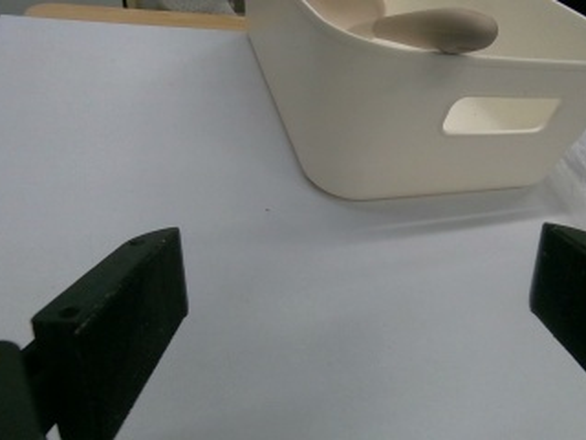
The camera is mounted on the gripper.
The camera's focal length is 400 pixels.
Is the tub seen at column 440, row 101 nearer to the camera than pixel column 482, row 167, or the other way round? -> The tub seen at column 440, row 101.
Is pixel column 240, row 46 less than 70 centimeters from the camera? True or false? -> True.
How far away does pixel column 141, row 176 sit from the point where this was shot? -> Approximately 22.8 centimeters.
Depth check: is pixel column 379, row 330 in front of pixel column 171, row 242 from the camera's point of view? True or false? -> False.
